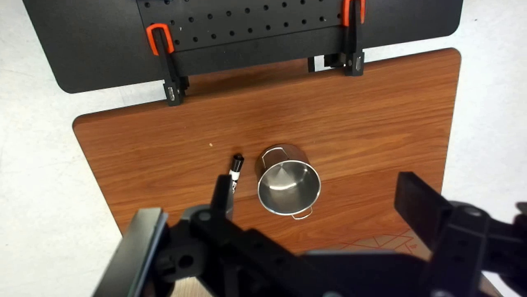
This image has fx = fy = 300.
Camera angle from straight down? around 25 degrees
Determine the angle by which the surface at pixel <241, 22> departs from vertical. around 89 degrees
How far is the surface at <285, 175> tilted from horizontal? around 8 degrees
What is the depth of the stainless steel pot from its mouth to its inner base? around 63 millimetres
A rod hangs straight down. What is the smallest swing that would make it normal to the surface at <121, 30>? around 3 degrees
